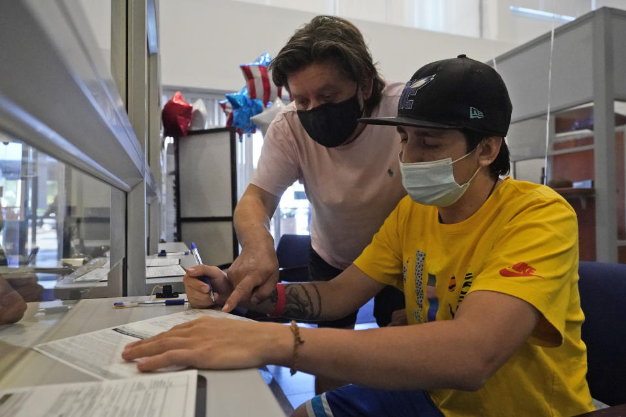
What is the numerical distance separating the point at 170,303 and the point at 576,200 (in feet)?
8.68

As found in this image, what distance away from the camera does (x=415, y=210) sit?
1055 millimetres

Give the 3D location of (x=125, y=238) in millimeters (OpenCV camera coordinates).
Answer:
(-627, 101, 1438)

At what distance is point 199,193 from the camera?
3.48m

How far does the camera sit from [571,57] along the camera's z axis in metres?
2.65

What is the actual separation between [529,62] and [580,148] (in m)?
0.70

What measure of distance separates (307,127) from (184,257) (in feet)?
3.72

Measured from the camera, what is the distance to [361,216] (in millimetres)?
1340

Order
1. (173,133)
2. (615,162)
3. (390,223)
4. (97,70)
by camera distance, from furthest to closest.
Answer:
(173,133) → (615,162) → (390,223) → (97,70)

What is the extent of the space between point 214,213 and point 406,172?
267 cm

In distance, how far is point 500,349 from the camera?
62 cm

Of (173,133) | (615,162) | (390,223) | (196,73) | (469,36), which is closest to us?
(390,223)

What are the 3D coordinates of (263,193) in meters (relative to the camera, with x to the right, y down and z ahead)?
(-0.16, -0.05, 1.35)

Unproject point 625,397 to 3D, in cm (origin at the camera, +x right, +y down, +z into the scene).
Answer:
(61, 37, 84)

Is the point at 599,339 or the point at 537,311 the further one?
the point at 599,339

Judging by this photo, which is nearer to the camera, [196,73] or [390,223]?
[390,223]

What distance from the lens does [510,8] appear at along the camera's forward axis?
5.71 meters

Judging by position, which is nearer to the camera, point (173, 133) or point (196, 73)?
point (173, 133)

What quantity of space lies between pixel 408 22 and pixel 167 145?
3.47 m

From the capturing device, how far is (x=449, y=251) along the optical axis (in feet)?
2.90

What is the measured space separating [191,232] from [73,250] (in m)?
2.62

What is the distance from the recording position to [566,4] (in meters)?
5.66

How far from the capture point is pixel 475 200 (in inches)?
35.4
